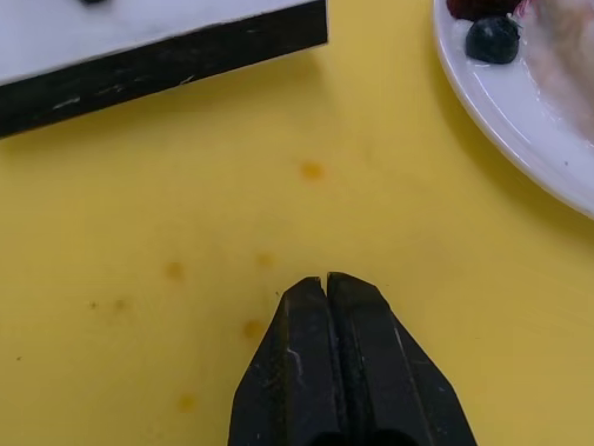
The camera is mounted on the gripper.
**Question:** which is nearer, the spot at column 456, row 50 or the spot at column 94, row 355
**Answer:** Going with the spot at column 94, row 355.

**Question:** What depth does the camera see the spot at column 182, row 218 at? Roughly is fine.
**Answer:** It's roughly 11 cm from the lens.

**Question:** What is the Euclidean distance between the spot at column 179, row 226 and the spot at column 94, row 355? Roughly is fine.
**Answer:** Straight line: 3 cm.

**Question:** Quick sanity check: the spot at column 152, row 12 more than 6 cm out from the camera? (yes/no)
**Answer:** yes

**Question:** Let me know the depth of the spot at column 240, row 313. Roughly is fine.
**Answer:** Depth: 11 cm.

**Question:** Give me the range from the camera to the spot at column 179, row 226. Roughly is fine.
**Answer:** Roughly 11 cm.

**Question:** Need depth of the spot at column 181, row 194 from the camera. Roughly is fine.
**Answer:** Roughly 12 cm from the viewpoint.

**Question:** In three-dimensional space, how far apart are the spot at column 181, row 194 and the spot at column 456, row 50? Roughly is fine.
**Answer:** Close to 9 cm.

